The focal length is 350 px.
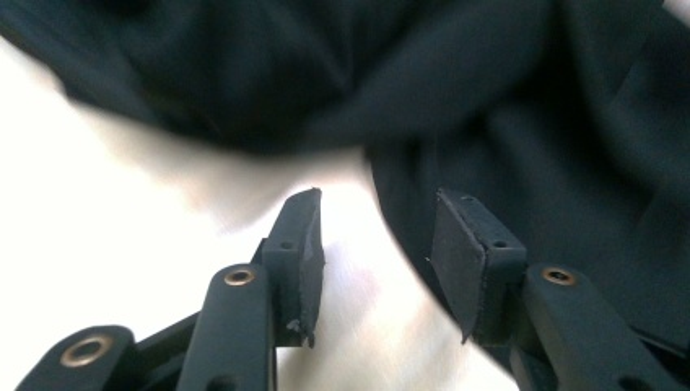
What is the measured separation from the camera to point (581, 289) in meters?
0.066

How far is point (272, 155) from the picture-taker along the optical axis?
0.471 feet

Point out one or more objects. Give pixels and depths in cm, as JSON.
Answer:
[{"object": "black garment", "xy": [521, 105], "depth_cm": 18.0}]

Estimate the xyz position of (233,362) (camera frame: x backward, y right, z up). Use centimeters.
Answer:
(-5.1, -1.6, -2.4)

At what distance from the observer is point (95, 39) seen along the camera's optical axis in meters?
0.126

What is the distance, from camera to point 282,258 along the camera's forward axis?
7.3 cm

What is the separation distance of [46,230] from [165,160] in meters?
0.046

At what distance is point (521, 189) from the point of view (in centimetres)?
15.8

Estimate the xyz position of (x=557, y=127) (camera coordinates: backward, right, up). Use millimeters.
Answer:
(-175, 106, 34)

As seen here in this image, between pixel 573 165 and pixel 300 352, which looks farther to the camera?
pixel 573 165

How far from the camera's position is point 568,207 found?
14.7 cm

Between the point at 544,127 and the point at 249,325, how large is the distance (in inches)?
6.82

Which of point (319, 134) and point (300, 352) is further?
point (319, 134)

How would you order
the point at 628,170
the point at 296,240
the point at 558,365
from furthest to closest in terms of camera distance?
the point at 628,170
the point at 296,240
the point at 558,365

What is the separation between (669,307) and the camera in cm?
12.0

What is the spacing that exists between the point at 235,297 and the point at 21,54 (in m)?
0.174

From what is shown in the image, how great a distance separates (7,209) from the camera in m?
0.125

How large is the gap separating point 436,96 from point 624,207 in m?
0.094
